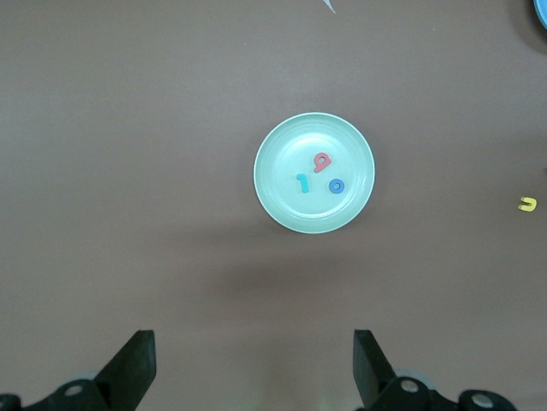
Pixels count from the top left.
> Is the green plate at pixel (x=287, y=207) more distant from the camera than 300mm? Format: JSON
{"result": true}
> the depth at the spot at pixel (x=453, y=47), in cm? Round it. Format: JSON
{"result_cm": 54}
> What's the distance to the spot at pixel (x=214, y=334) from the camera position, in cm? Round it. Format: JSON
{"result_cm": 62}
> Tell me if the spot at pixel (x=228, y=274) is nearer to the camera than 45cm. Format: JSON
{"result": false}
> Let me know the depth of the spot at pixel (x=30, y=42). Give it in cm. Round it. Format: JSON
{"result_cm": 54}
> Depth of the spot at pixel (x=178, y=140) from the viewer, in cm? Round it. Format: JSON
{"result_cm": 56}
